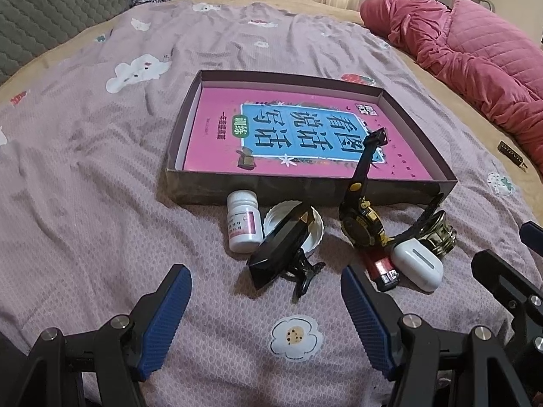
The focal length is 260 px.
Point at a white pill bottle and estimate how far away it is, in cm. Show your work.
Location: (243, 227)
Endpoints: (227, 223), (261, 220)
Span in pixels = sqrt((261 - 227)**2 + (223 - 220)**2) = 34 px
Actual span ~ 2.7 cm
Depth = focal length * actual span / span in pixels = 260 * 2.7 / 34 = 20.6 cm
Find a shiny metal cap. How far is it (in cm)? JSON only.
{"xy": [438, 236], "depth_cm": 21.2}
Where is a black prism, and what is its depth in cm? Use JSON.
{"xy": [277, 252], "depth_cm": 17.5}
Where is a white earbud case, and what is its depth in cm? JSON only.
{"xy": [417, 262], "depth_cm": 19.6}
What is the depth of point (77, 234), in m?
0.183
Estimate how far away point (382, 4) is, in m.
0.831
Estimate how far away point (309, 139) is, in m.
0.301
